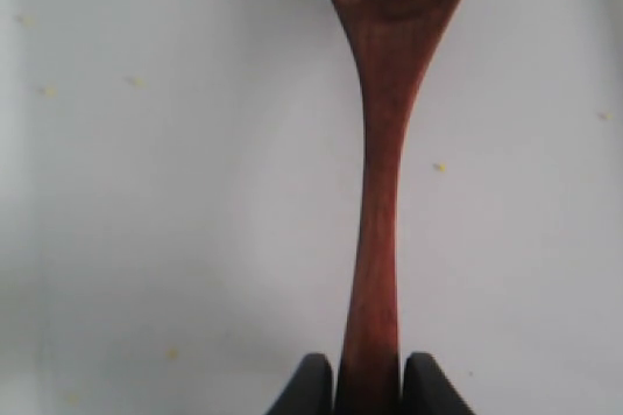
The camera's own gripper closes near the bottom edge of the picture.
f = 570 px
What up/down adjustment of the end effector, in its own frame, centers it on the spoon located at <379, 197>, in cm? 3.8 cm up
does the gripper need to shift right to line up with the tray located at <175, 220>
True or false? False
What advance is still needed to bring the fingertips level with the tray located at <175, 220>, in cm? ~3.8 cm
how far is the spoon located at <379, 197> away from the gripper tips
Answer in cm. ~4.2 cm
